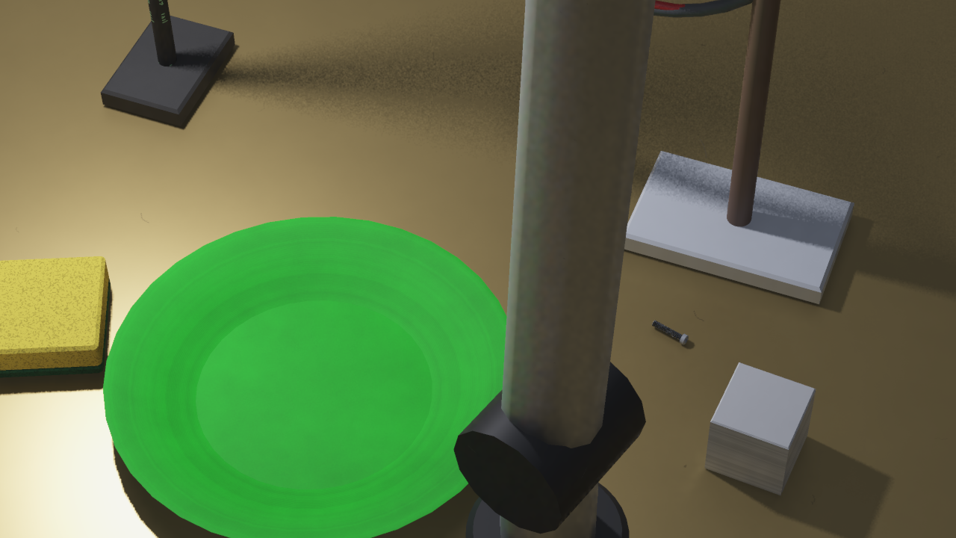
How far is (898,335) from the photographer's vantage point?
4.183 feet

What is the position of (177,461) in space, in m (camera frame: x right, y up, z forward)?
(-0.170, -0.109, 1.205)

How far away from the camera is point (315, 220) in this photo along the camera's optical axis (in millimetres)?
1308

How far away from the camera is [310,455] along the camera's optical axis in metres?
1.217

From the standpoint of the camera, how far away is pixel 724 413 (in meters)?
1.182

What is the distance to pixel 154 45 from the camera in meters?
1.421

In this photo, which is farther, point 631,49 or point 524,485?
point 524,485

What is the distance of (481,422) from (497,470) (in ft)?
0.087

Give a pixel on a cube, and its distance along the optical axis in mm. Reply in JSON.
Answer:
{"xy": [759, 428], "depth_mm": 1175}

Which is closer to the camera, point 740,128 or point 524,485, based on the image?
point 524,485

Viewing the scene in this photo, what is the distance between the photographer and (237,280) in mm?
1291

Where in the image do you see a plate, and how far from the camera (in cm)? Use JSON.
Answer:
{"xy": [305, 379], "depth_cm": 125.2}

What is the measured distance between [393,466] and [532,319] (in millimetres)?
266

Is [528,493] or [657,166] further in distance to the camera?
[657,166]

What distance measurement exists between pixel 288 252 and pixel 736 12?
0.371m

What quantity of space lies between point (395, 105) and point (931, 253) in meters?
0.360

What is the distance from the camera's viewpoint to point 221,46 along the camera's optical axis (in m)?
1.421

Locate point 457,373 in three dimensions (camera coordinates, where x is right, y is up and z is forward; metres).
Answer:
(-0.012, -0.061, 1.248)

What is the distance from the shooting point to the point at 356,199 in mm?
1350
